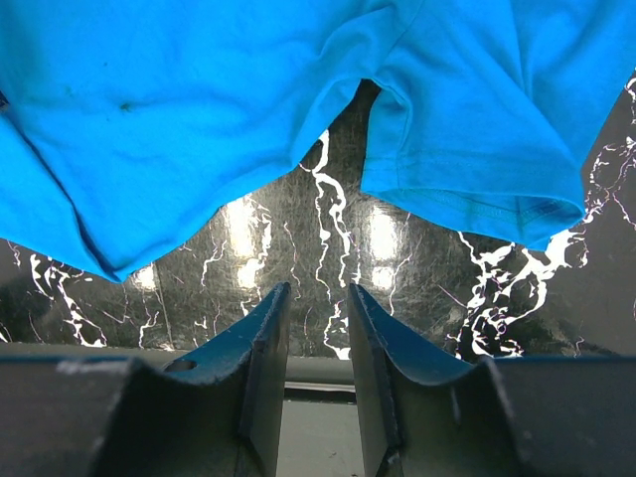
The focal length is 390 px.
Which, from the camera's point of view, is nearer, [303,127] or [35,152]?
[303,127]

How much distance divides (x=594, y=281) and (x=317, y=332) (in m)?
0.189

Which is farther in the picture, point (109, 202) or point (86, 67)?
point (109, 202)

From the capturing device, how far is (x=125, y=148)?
250 millimetres

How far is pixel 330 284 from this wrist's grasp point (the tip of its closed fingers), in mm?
126

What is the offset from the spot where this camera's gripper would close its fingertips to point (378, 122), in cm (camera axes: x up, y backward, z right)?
(8.5, -6.4, 3.3)

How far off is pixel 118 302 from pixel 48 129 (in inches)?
5.26

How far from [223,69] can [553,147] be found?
7.26 inches

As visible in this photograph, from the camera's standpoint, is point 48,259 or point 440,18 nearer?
point 440,18

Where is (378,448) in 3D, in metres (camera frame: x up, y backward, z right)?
(-0.041, -0.078, 0.011)

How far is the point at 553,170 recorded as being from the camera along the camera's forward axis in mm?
197

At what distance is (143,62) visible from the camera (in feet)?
0.749

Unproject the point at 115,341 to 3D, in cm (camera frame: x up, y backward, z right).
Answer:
(-8.2, -32.1, -17.1)

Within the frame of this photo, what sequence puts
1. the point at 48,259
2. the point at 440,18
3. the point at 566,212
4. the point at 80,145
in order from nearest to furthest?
the point at 440,18 < the point at 566,212 < the point at 80,145 < the point at 48,259

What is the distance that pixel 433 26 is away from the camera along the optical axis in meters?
0.188

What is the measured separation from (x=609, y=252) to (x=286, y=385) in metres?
0.247

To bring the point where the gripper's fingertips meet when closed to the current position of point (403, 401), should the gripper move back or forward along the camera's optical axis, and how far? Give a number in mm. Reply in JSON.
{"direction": "back", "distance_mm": 96}

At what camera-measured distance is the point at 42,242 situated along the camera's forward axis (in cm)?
28.4

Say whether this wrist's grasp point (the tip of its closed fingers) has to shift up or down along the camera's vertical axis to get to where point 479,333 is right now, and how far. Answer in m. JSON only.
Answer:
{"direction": "down", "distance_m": 0.045}

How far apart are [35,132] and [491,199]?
0.971ft

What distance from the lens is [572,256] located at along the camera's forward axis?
0.244 m

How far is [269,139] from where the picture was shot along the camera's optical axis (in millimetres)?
232

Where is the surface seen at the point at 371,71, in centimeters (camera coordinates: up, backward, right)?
(8.4, -19.0, 2.4)

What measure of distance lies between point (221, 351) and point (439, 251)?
0.197 m

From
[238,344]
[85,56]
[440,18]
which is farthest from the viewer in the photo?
[85,56]

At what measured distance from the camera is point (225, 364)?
0.254ft

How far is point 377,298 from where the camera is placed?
10.77 inches
